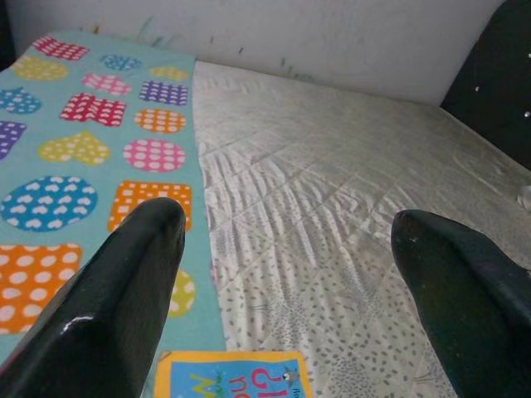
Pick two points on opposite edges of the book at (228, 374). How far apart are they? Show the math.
Physical size ≈ 17.4 cm
Edges: (156, 374), (307, 374)
Apparent size = 307 − 156 = 151 px
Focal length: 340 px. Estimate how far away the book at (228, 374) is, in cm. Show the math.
Depth = focal length × physical size / apparent size = 340 × 17.4 / 151 = 39.2 cm
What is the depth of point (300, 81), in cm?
137.3
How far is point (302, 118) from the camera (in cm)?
105.6
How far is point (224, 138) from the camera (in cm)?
83.2
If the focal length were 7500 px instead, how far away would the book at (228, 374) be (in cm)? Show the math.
Depth = focal length × physical size / apparent size = 7500 × 17.4 / 151 = 864.2 cm
